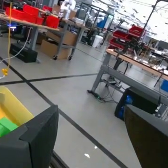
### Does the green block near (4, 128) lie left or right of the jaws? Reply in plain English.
The lateral correction needed for the green block near (4, 128) is to the left.

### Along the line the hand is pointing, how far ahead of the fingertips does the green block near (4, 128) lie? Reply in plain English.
In the gripper's forward direction, the gap from the tips to the green block near (4, 128) measures 17.8 centimeters.

